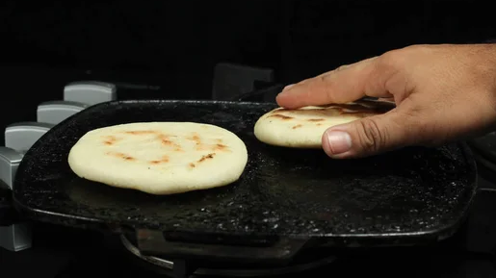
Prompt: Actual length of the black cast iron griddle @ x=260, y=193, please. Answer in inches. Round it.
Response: 11

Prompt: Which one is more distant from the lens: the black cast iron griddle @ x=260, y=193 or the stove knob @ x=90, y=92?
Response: stove knob

